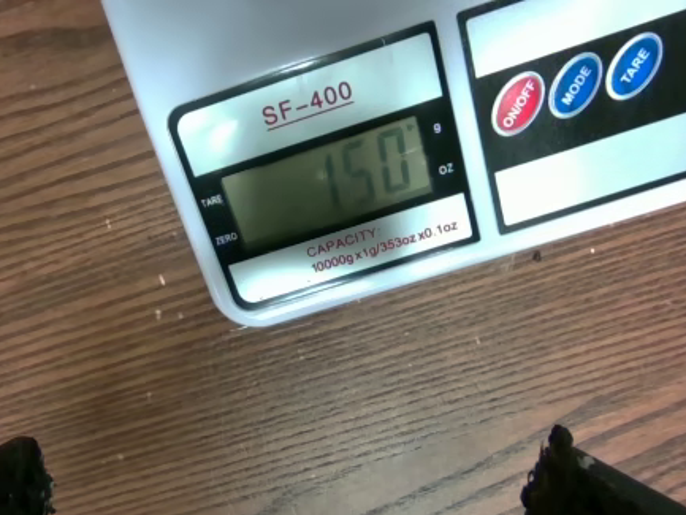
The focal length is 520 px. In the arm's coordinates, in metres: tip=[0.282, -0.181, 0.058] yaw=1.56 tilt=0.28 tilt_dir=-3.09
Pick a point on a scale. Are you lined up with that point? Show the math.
Scale: at (398, 137)
Where the gripper would land: (301, 356)
Error right in the picture ≈ 0.024 m
Error up in the picture ≈ 0.064 m
Picture right, in the arm's axes = (cos(yaw), sin(yaw)) = (cos(1.56), sin(1.56)) = (0.011, 1.000)
Picture up, in the arm's axes = (-sin(yaw), cos(yaw)) = (-1.000, 0.011)
Move = error right × picture right + error up × picture up = 0.024 × (0.011, 1.000) + 0.064 × (-1.000, 0.011) = (-0.064, 0.025) m
Goal = tip + move = (0.282, -0.181) + (-0.064, 0.025) = (0.218, -0.156) m
Length of the move = √((-0.064)² + 0.025²) = 0.069 m
Lined up (within 0.02 m)? 0.069 ≥ 0.02, so no
